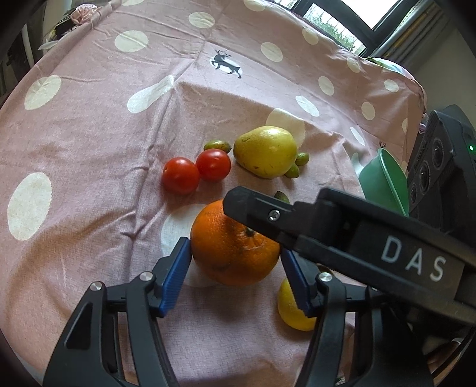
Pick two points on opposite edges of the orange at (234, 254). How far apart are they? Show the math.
Physical span ≈ 5.6 cm
Endpoints: (193, 222), (265, 277)
Apparent span = sqrt((265 - 193)^2 + (277 - 222)^2) = 91 px
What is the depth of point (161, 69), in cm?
22.1
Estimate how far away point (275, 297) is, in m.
0.137
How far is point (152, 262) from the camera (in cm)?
10.6
